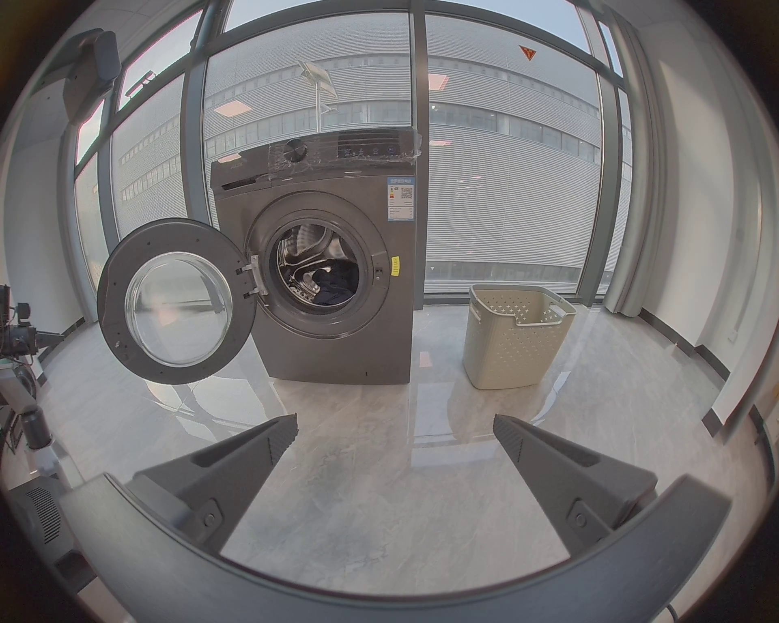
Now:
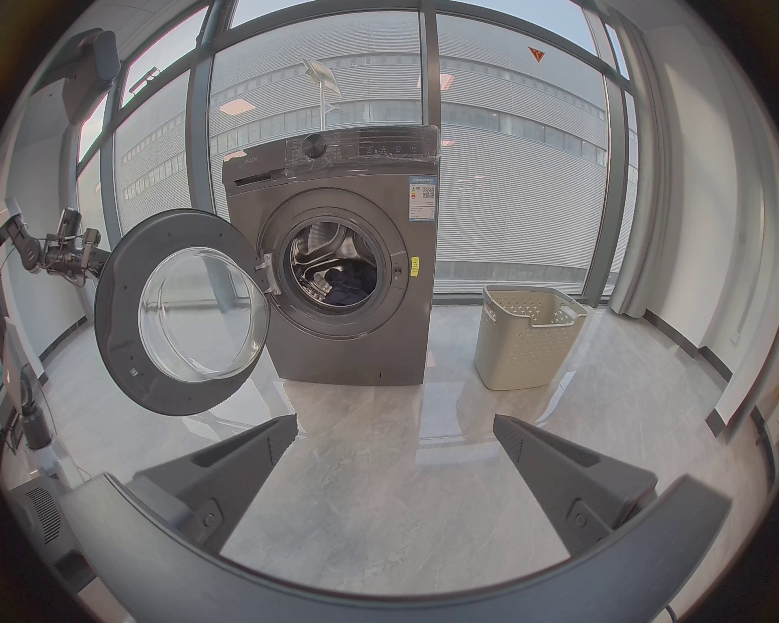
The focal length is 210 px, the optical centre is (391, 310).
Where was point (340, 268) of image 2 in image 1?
[327, 268]
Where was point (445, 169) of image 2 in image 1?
[435, 169]
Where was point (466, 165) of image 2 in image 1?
[456, 164]
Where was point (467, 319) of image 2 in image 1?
[458, 318]
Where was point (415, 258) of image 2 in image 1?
[396, 258]
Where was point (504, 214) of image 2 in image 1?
[495, 213]
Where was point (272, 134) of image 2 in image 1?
[264, 136]
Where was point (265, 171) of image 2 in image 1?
[250, 176]
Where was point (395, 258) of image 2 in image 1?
[376, 258]
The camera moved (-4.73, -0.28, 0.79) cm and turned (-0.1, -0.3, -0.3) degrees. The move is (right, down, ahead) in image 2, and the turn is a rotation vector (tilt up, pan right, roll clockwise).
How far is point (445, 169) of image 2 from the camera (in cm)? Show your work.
In image 1: (435, 169)
Lens distortion: too large to triangulate
Estimated depth ~ 103.2 cm
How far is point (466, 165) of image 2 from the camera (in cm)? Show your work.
In image 1: (456, 164)
Lens distortion: too large to triangulate
Estimated depth ~ 101.7 cm
